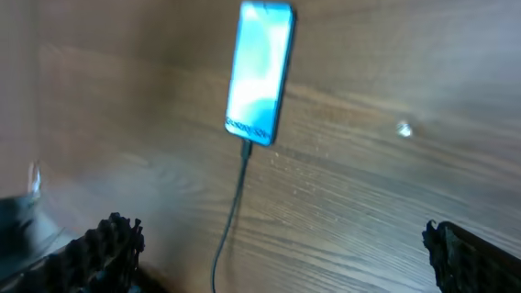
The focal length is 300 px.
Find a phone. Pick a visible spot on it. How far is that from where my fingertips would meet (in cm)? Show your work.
Where the fingertips would meet: at (289, 235), depth: about 9.5 cm
Phone: at (267, 16), depth: about 33.8 cm
Forward = object depth - fingertip depth = 33.8 - 9.5 = 24.3 cm
Right of the fingertips: about -2.6 cm
Down from the fingertips: about -15.9 cm
Straight-line distance = sqrt(forward^2 + right^2 + down^2) = sqrt(24.3^2 + (-2.6)^2 + (-15.9)^2) = 29.2 cm
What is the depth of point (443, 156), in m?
0.259
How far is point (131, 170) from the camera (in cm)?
52.5
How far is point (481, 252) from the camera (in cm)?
7.4
